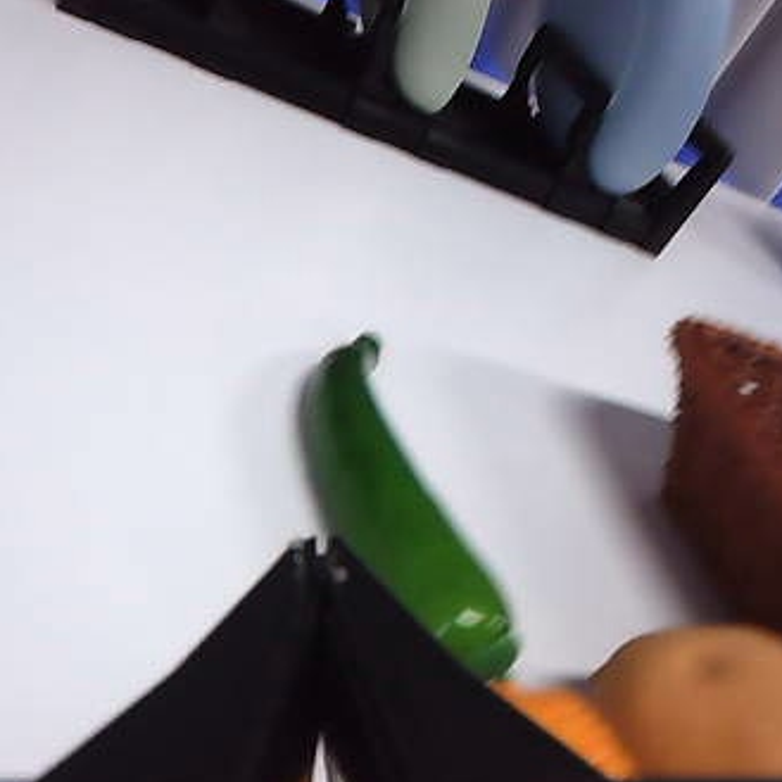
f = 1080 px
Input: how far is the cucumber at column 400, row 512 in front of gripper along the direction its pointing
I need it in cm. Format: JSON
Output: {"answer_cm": 15.1}
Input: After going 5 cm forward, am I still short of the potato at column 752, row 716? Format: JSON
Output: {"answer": true}
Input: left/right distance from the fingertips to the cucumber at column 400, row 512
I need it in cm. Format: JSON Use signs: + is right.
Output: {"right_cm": 2.3}
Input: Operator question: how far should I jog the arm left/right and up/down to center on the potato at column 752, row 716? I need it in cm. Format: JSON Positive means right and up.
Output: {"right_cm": 10.6, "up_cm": -10.3}
